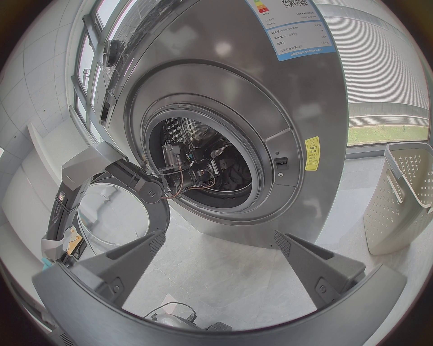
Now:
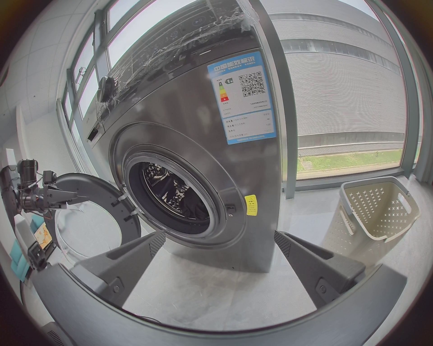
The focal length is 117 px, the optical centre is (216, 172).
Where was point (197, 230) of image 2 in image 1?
[233, 203]
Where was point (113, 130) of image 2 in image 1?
[125, 94]
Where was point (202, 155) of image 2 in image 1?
[243, 84]
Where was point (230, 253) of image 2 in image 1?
[271, 228]
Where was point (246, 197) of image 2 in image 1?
[307, 142]
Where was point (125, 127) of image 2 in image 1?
[138, 83]
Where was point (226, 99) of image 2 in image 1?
[266, 9]
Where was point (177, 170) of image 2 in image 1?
[209, 119]
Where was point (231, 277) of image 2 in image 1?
[267, 256]
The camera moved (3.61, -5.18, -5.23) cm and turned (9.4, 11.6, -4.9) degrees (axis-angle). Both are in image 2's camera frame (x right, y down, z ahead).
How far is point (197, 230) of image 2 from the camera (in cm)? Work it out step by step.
In image 1: (233, 203)
Lens distortion: small
With the camera's turn undone = (233, 203) rotated by (-9.4, -11.6, 4.9) degrees = (206, 225)
Shift in x = 206 - 197 = 9 px, too small to triangulate
Estimated depth ≈ 36.7 cm
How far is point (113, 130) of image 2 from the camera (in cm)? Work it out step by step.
In image 1: (125, 94)
Lens distortion: too large to triangulate
Estimated depth ≈ 21.4 cm
